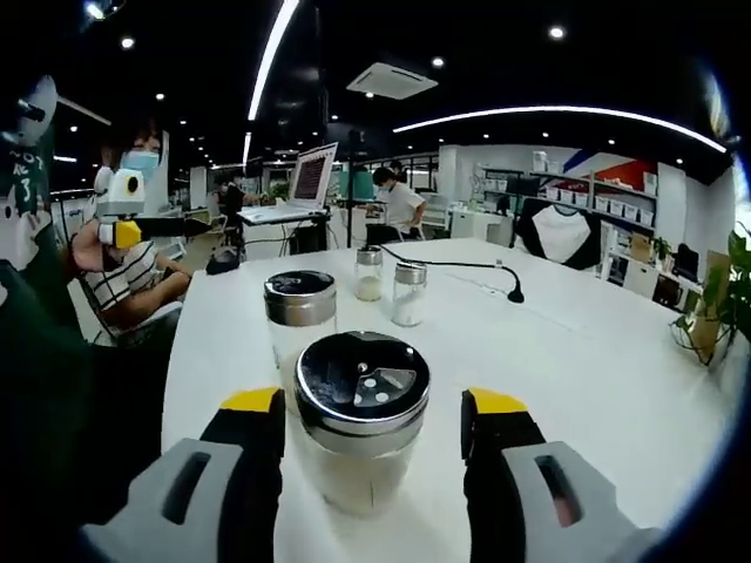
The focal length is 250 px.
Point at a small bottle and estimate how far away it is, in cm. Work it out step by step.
Location: (369, 269)
Opposite edges: (369, 246), (369, 300)
Size in pixels = 300 - 246 = 54 px
Actual size ≈ 9.3 cm
Depth = focal length × actual size / size in pixels = 250 × 9.3 / 54 = 43.1 cm
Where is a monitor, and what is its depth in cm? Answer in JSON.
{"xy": [311, 173], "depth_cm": 85.5}
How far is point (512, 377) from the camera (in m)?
0.242
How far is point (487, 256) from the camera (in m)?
0.814
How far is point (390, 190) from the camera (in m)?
2.440
